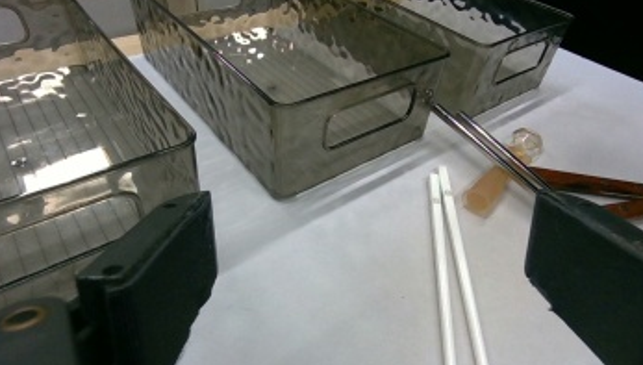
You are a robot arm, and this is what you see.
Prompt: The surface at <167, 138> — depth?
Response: Looks like 23.8 cm.

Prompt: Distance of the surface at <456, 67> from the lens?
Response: 33.8 cm.

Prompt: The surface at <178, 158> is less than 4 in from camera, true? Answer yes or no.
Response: no

